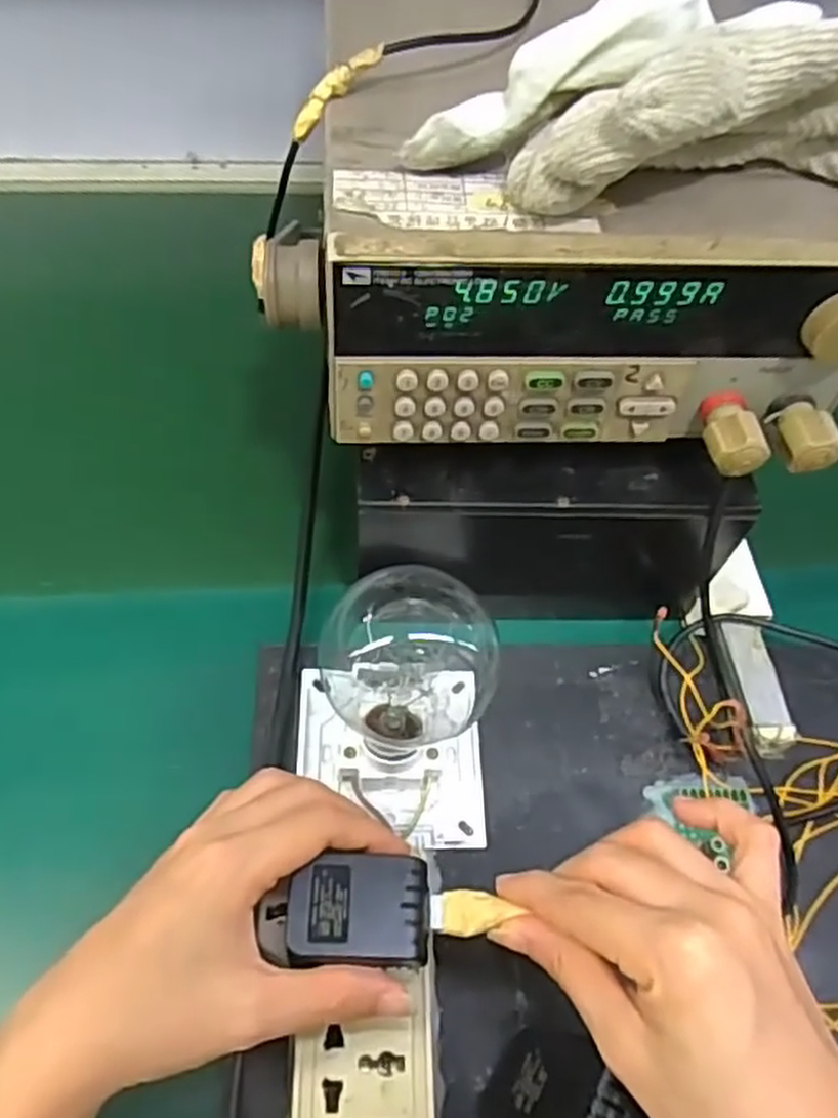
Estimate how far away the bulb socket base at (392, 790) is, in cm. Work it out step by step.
Edge pixels: (296, 735), (484, 803)
True size ≈ 9.5 cm
Apparent size = √((484 − 296)² + (803 − 735)²) = 200 px
Focal length ≈ 800 px
Distance from the camera = focal length × true size / apparent size = 800 × 9.5 / 200 = 38.0 cm
